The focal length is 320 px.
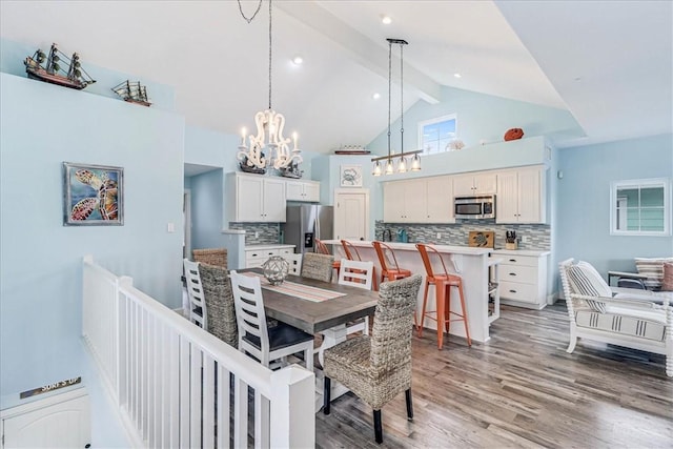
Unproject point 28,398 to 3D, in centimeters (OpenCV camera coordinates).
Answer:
(-303, 171, 318)

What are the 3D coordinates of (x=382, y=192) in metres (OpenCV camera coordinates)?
(1.02, -0.70, 7.17)

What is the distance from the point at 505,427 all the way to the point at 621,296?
2.68m

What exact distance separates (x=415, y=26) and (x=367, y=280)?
2864 mm

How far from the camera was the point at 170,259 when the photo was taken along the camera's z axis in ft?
12.9

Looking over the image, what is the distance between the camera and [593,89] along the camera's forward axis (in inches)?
120

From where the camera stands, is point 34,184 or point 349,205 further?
point 349,205

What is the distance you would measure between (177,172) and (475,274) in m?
3.72

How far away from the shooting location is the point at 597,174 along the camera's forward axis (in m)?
5.22

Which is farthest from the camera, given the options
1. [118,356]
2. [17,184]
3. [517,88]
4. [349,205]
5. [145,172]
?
[349,205]

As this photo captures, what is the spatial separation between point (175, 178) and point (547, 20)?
12.8 feet

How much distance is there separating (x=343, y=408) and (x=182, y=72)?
180 inches

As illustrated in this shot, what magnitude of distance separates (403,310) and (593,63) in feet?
8.12

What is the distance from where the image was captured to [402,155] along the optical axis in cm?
425

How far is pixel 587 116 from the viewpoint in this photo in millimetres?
3828

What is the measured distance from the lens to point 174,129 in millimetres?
3920

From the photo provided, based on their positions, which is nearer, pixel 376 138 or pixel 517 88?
pixel 517 88

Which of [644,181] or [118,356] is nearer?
[118,356]

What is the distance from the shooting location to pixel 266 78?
5.18 meters

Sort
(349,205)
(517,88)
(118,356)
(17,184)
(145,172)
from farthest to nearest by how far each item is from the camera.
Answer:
(349,205) > (517,88) > (145,172) > (17,184) > (118,356)

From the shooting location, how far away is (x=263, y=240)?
258 inches

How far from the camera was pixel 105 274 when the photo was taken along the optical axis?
249 centimetres

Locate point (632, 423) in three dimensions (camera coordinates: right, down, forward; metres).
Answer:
(1.99, 1.33, 2.17)
